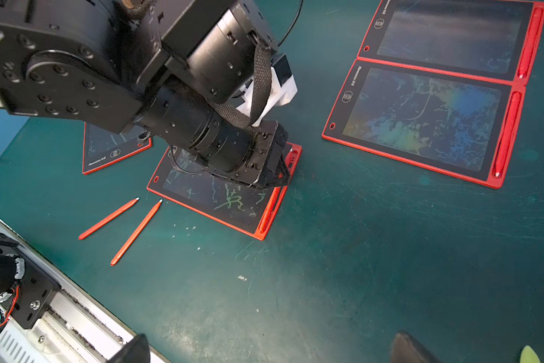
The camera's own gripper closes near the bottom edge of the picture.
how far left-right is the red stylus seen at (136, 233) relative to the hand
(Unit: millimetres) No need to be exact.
Left: 208 mm.
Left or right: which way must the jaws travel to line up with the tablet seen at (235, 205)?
Left.
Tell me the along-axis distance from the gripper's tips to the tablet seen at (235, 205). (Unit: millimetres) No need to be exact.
274 mm.
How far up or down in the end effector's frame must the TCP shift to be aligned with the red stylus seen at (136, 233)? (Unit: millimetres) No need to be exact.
Down: 117 mm.
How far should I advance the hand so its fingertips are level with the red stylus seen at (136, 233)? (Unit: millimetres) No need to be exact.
274 mm.
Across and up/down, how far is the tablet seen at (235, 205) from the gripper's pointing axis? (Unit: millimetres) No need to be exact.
Left: 49 mm / down: 71 mm.
